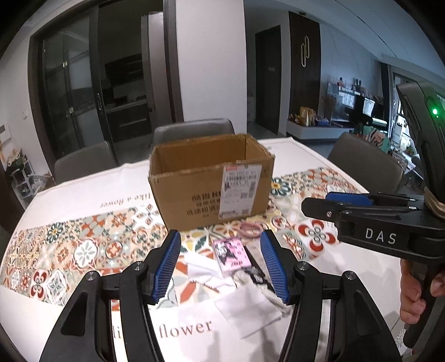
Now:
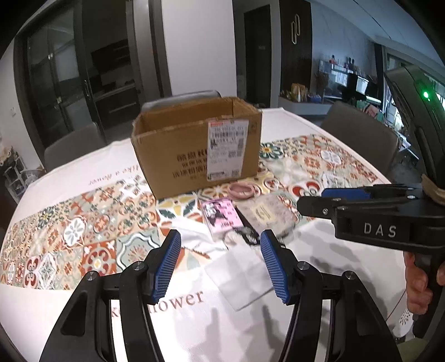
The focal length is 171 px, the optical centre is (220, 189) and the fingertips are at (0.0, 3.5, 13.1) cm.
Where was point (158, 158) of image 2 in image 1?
[173, 197]
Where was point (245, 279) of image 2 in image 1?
[251, 312]
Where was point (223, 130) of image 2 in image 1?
[237, 174]
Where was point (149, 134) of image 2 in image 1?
[167, 175]
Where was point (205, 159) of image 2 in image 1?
[218, 199]
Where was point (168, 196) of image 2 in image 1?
[181, 230]
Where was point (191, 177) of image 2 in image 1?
[203, 215]
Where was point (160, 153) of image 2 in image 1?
[176, 193]
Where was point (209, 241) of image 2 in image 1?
[218, 277]
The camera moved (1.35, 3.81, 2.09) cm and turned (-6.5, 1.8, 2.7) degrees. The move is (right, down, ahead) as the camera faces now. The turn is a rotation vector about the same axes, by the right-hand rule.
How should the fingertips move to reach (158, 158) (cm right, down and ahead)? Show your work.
Same point in image 1: (173, 197)
Lens distortion: too large to triangulate
Depth ≈ 27.4 cm
Right of the camera ≈ -10.6 cm
Down from the camera ≈ -5.3 cm
Offset = (right, down, depth) − fingertips = (-10.6, -5.3, 27.4) − (0.0, 3.5, 13.1) = (-10.6, -8.8, 14.3) cm
Between the fingers? no
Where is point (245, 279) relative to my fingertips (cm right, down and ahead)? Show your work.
Same point in image 1: (251, 312)
Lens distortion: too large to triangulate
Depth ≈ 21.8 cm
Right of the camera ≈ 3.6 cm
Down from the camera ≈ 12.9 cm
Offset = (right, down, depth) − fingertips = (3.6, 12.9, 21.8) − (0.0, 3.5, 13.1) = (3.6, 9.4, 8.7) cm
Between the fingers? no
